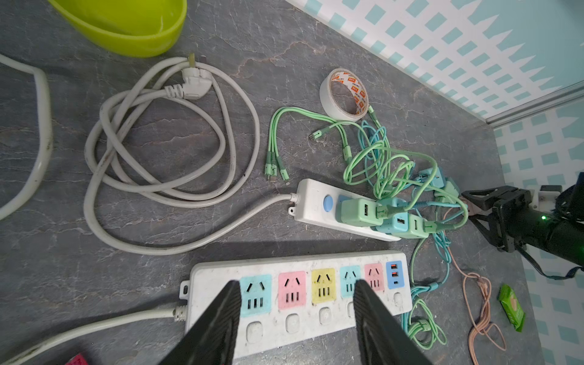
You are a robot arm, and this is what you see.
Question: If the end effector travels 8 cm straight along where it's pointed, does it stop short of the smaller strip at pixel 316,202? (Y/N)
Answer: Y

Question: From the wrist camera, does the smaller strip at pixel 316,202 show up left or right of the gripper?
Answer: I'm going with right.

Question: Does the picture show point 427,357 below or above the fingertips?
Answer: In the picture, point 427,357 is below the fingertips.

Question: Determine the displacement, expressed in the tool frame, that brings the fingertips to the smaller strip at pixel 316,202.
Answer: Move 2.8 cm right, 5.8 cm down and 15.9 cm forward.

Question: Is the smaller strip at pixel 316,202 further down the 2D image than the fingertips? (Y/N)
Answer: N.

